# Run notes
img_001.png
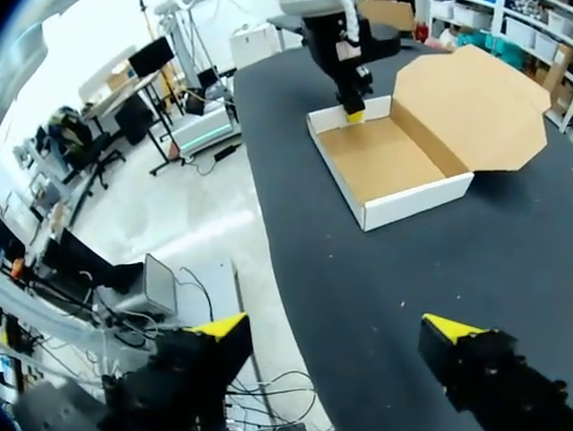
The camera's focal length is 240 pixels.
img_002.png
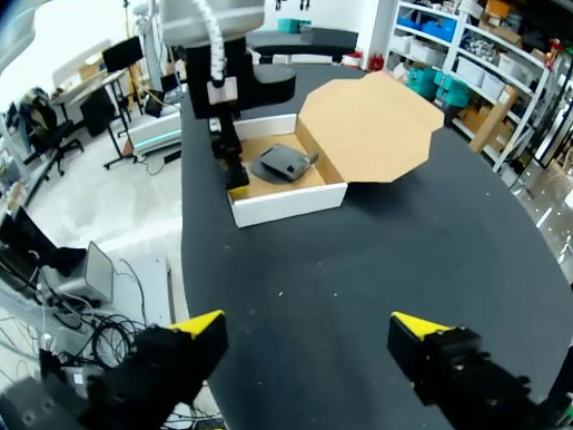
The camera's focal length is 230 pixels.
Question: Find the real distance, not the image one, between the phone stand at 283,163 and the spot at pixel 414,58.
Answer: 324.1 centimetres.

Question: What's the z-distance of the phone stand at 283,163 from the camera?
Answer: 33.8 centimetres.

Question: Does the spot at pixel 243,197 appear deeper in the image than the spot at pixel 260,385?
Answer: Yes.

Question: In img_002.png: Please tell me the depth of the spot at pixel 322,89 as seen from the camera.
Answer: 38.0 centimetres.

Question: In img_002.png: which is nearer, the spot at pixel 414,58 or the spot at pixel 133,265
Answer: The spot at pixel 133,265.

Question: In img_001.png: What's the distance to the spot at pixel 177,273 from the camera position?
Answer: 109.8 centimetres.

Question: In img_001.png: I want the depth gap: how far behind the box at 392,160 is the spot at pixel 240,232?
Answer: 96.0 centimetres.

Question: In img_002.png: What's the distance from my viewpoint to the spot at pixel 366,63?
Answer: 292.8 centimetres.

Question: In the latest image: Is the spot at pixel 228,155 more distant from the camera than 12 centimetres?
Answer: Yes.

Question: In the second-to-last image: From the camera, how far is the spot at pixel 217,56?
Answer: 248.8 centimetres.

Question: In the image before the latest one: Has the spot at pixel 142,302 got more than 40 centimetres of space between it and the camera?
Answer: Yes.

